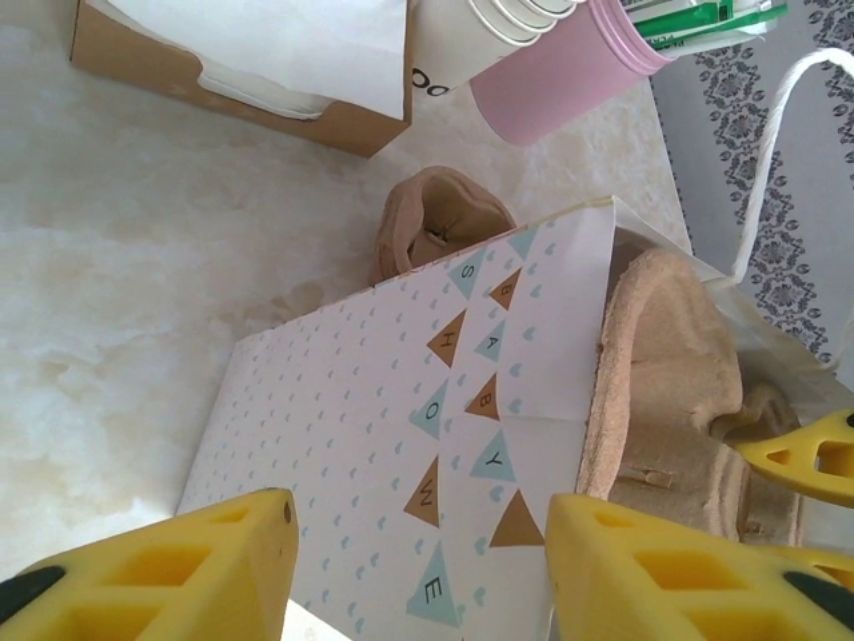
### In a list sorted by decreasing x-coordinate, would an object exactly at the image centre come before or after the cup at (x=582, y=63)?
after

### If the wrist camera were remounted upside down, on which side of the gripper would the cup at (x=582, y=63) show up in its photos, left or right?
left

